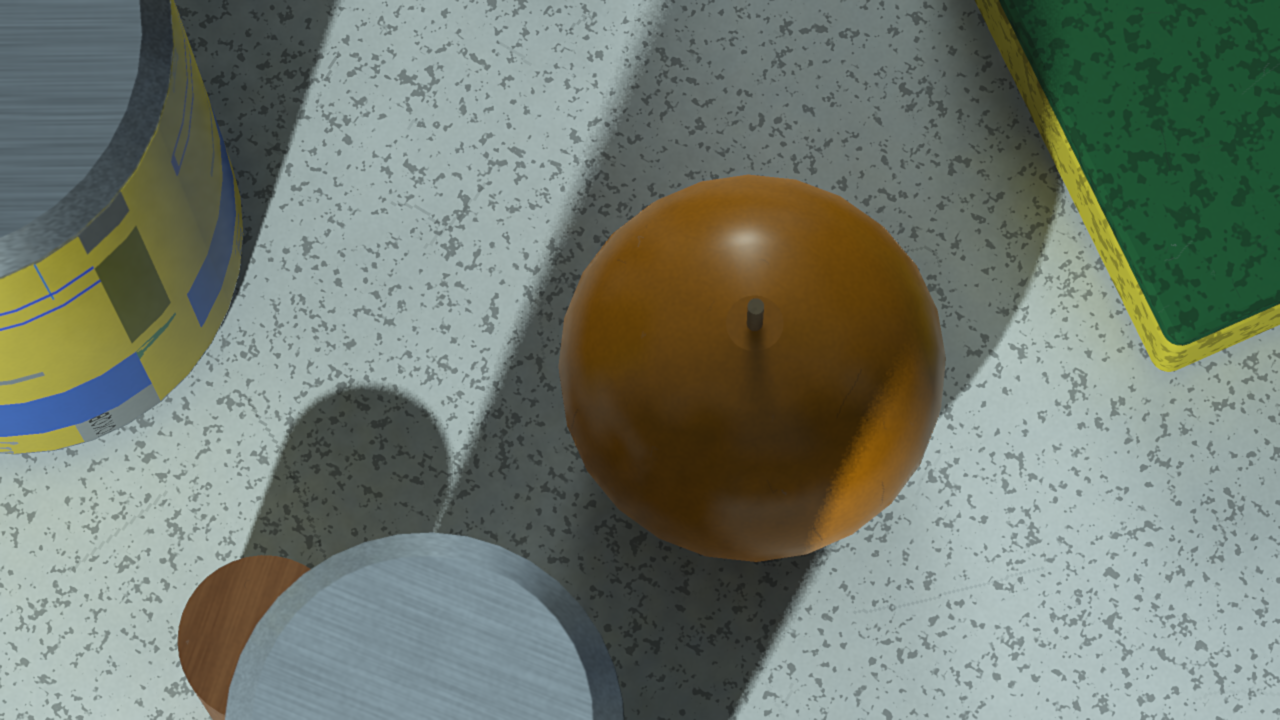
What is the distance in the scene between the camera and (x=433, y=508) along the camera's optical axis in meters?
0.71

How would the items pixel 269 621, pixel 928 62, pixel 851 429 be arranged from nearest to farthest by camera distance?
pixel 269 621
pixel 851 429
pixel 928 62

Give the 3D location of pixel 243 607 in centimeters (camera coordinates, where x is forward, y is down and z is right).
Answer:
(66.9, 3.9, -6.2)

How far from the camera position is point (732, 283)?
2.162 feet

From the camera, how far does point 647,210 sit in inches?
26.70

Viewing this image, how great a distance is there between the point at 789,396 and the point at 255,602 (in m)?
0.09

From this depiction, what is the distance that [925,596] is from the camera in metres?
0.70

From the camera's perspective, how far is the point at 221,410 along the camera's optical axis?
713mm

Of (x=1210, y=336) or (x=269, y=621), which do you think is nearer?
(x=269, y=621)

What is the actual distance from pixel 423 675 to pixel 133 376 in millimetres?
137

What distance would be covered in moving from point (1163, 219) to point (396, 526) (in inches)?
5.32

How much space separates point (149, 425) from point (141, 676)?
0.04m

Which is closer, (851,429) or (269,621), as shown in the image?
(269,621)

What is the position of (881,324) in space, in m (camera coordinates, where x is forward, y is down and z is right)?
(0.662, -0.005, 0.037)

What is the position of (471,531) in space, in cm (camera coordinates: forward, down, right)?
(70.7, 2.8, -2.8)

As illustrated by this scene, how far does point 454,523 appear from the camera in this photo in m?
0.71

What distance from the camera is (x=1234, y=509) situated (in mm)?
707

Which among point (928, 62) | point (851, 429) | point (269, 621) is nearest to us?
point (269, 621)

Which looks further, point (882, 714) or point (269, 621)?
point (882, 714)

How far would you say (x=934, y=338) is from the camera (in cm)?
67.3

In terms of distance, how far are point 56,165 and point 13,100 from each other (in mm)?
12

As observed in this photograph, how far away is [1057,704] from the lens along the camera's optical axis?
2.294ft

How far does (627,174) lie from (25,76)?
0.14 m
